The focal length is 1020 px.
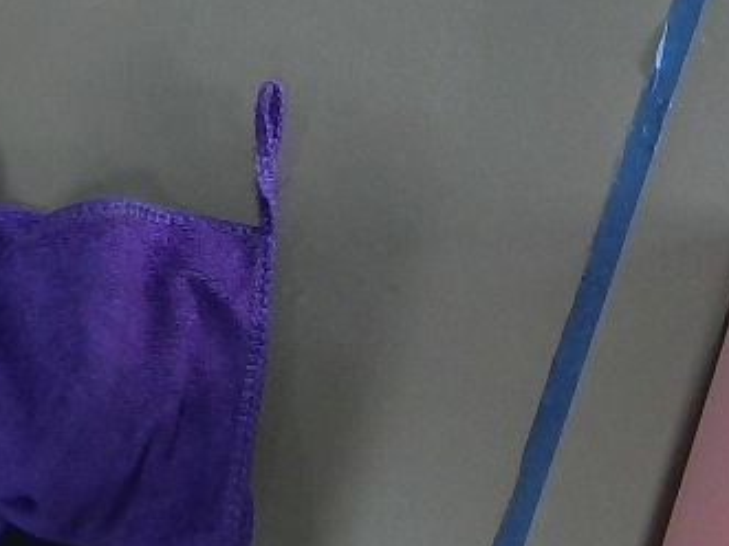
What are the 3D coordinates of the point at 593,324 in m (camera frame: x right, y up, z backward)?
(0.076, -0.017, -0.335)

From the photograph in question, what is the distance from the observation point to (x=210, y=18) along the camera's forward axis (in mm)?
346

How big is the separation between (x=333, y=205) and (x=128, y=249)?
0.225ft

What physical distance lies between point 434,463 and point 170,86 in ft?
0.507

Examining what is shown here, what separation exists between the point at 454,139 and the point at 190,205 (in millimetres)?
92

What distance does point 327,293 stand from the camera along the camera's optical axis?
1.125 feet

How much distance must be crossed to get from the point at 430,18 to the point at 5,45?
14.4 centimetres

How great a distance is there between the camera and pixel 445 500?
33.8 cm

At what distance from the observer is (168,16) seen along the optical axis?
347 millimetres

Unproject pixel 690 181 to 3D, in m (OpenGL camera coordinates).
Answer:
(0.107, 0.030, -0.333)

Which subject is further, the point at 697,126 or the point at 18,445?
the point at 697,126

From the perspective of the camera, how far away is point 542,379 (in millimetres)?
336

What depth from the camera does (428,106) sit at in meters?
0.340

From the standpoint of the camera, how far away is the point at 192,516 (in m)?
0.332

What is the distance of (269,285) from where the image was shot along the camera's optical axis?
0.339 metres

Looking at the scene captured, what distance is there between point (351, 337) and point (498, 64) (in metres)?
0.103

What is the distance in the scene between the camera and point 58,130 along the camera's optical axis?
34.9 cm

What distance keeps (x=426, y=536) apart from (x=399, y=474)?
0.022 meters

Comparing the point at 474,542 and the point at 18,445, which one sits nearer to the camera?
the point at 18,445

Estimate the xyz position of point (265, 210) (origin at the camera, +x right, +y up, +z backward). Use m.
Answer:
(-0.033, 0.021, -0.340)

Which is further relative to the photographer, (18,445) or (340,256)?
(340,256)
